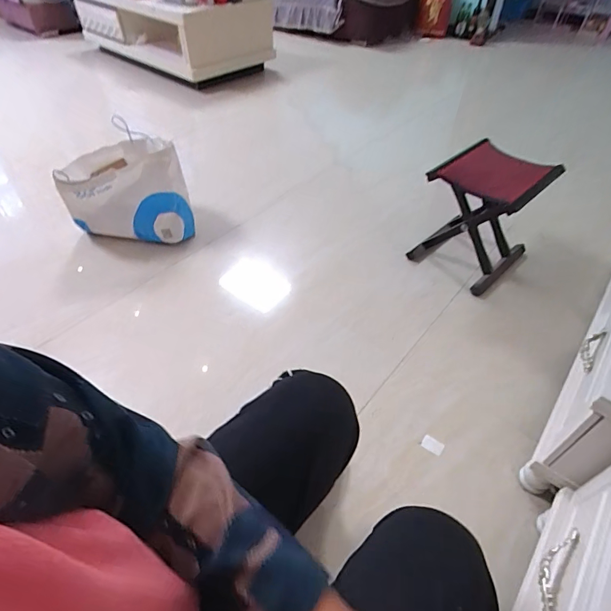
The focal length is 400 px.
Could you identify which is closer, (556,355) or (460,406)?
(460,406)

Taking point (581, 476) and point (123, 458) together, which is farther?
point (581, 476)

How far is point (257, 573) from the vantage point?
0.276m

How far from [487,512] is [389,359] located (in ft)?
1.317

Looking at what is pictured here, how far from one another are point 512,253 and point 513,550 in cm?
91.3

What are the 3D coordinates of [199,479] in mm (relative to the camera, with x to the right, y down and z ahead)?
(-87, 143, 328)

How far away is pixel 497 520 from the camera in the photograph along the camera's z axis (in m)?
0.826

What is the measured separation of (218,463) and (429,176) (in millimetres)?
1050

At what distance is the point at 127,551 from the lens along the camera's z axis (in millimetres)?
267

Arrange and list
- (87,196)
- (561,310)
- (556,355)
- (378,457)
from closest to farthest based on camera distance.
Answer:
(378,457)
(556,355)
(561,310)
(87,196)

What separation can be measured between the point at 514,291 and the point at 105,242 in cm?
142.8

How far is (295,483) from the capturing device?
1.516 feet

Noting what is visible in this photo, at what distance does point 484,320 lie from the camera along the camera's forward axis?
47.91 inches

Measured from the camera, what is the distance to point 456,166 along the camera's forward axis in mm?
1141

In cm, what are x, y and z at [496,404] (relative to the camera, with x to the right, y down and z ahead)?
(47.4, 24.7, 99.4)

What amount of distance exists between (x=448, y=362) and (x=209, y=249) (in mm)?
917

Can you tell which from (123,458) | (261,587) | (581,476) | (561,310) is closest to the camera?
(261,587)

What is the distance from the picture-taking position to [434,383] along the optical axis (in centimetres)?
103.9

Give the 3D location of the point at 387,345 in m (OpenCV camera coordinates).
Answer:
(0.227, 0.110, 1.104)

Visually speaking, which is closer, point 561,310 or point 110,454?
point 110,454

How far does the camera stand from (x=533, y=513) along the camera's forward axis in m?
0.839

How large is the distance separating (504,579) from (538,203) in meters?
1.430

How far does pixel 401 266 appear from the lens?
1391 mm
